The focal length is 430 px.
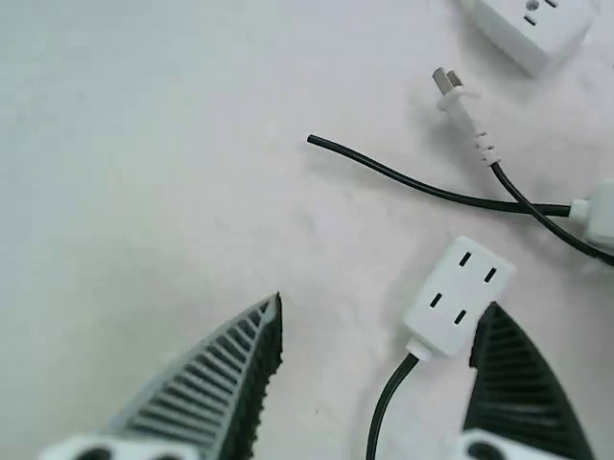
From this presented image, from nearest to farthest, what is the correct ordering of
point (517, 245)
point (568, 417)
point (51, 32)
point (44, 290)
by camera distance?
1. point (568, 417)
2. point (517, 245)
3. point (44, 290)
4. point (51, 32)

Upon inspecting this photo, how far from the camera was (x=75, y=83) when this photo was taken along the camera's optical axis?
30.3cm

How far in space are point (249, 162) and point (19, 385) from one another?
0.629ft

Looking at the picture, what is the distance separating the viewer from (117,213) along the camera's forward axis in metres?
0.268

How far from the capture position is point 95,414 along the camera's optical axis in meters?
0.241

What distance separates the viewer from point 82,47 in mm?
310

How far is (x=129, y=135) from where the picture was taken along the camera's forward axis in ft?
0.918

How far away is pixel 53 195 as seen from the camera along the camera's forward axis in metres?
0.285

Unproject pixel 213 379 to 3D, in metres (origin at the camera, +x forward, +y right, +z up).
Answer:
(0.092, -0.020, -0.031)

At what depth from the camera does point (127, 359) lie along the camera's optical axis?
0.243 metres

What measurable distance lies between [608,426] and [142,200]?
0.261m

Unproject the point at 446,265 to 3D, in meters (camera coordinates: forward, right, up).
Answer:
(0.207, 0.066, -0.017)

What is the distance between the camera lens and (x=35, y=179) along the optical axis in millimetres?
292

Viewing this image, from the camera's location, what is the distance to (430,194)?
0.217m

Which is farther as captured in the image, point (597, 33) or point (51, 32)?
point (51, 32)

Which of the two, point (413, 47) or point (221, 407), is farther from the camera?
point (413, 47)

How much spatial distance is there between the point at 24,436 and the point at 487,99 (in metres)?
0.318

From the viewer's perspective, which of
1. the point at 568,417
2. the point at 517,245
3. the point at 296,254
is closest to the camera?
the point at 568,417

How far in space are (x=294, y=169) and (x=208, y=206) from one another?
2.16 inches

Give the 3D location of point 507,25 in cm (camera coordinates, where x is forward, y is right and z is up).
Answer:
(20.5, 9.4, 9.7)

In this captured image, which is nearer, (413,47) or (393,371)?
(393,371)

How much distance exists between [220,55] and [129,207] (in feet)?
0.364

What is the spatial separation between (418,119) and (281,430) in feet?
0.565
